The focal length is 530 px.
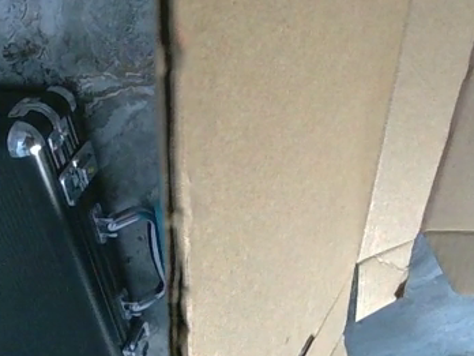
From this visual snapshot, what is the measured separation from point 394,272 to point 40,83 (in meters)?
0.248

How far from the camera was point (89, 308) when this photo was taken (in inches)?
15.55

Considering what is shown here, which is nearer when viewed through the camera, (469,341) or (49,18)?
(49,18)

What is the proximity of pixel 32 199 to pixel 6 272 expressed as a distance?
98 millimetres

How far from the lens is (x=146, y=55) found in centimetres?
31.3

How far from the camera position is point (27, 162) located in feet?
0.995

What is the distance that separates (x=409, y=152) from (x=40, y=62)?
0.235 metres

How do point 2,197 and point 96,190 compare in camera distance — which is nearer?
point 2,197

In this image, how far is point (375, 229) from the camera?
9.68 inches

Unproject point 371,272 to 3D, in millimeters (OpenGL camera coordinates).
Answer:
(63, -45, -261)

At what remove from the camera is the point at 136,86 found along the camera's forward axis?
328mm

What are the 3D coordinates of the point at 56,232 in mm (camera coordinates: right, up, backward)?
(-120, -36, -343)

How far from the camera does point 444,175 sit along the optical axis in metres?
0.239

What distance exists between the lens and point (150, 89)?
1.076 ft

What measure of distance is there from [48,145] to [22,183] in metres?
0.030

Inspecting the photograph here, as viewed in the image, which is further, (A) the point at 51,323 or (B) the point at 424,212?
(A) the point at 51,323

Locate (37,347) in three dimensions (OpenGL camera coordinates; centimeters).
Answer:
(-17.8, -15.1, -45.6)

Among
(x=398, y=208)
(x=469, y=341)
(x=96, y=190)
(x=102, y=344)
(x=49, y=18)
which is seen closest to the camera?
(x=398, y=208)

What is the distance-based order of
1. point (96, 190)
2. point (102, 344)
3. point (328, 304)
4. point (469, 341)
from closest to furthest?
point (328, 304) < point (96, 190) < point (469, 341) < point (102, 344)

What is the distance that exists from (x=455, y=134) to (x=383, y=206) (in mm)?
41

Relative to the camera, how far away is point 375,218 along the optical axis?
0.794 ft

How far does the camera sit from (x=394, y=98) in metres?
0.205

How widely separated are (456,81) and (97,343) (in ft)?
1.106
